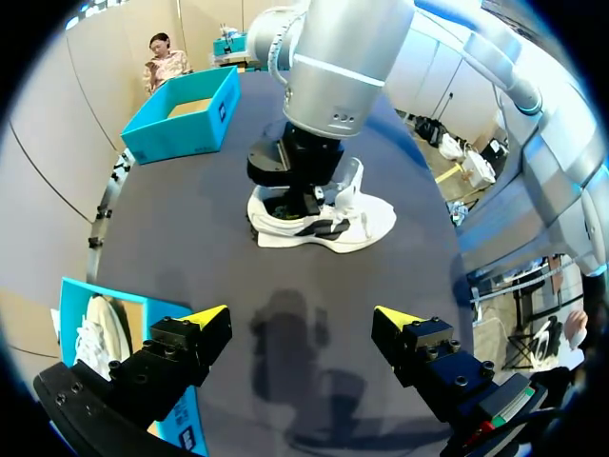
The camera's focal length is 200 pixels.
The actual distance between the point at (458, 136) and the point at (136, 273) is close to 132in.
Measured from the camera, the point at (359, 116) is 7in away.
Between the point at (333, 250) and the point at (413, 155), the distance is 18in.
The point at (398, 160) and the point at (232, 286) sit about 22in from each other.
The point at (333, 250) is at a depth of 16in.
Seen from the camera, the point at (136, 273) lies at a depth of 13in.
